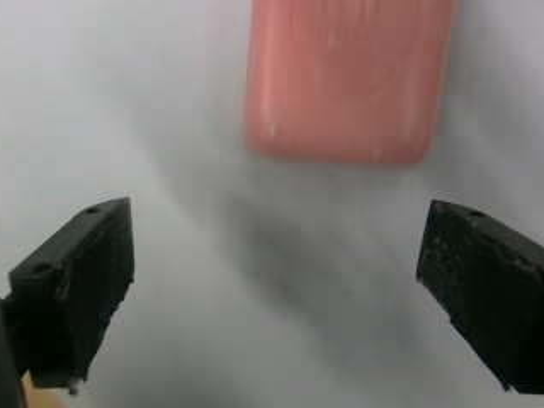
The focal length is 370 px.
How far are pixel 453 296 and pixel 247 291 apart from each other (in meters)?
0.07

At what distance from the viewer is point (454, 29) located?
0.409ft

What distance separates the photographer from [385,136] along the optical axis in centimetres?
10.1

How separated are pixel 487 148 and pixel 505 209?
0.02 meters

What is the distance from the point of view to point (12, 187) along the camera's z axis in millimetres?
134

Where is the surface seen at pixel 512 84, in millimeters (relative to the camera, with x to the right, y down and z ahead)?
(79, -39, 128)

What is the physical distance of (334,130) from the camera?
0.330 feet

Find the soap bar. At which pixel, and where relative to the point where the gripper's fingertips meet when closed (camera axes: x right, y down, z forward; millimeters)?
(349, 77), offset (21, -39, -15)

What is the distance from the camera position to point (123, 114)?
12.9 cm

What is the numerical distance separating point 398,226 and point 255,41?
8.1 cm

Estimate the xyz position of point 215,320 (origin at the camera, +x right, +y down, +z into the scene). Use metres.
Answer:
(-0.023, 0.046, 0.144)

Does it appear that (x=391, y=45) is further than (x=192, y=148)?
No

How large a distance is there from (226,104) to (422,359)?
0.12 meters

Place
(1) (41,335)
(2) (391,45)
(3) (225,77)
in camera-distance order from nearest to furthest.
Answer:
(1) (41,335) < (2) (391,45) < (3) (225,77)

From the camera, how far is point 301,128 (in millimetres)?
101

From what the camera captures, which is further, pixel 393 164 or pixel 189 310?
pixel 189 310

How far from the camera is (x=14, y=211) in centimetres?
13.5

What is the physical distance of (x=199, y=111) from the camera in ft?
0.42
